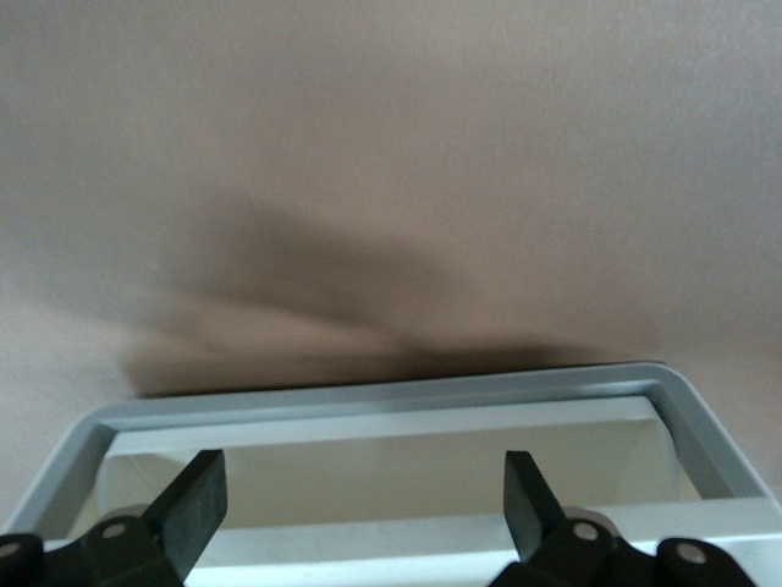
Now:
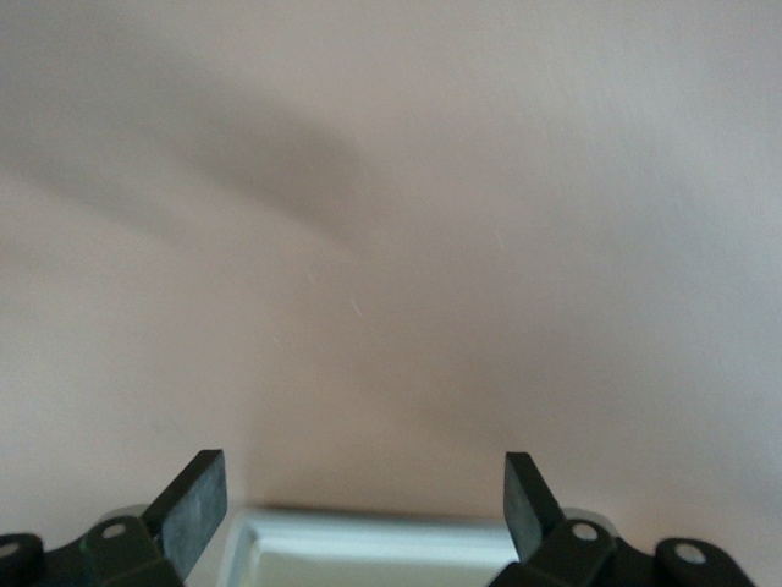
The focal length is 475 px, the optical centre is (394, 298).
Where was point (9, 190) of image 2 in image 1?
out of view
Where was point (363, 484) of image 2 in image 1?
[261, 312]
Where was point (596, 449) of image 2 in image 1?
[743, 108]
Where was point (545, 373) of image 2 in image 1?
out of view
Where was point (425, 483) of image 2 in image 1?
[375, 287]
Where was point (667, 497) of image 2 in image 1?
out of view
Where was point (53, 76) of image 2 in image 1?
out of view
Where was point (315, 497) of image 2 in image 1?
[194, 354]
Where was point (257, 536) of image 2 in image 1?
[106, 434]
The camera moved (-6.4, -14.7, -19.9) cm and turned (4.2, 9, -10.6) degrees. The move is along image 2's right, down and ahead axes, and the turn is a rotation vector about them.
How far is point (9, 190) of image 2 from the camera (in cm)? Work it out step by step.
In image 1: out of view, so can't triangulate
Depth by eye ≈ 25.1 cm
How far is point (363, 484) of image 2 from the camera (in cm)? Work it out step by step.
In image 1: (261, 312)
Lens distortion: small
Corrected for the turn = (261, 312) rotated by (-4.2, -9, 10.6) degrees = (172, 315)
Parallax in x = 172 - 363 = -191 px
Pixels from centre = 172 - 394 = -222 px
Depth = (focal length × move right - pixels from centre × move ahead) / parallax = (475 × (-6.4) - (-222) × (-19.9)) / (-191) = (-3040 - 4417.8) / (-191) = -7457.8 / (-191) = 39.0 cm
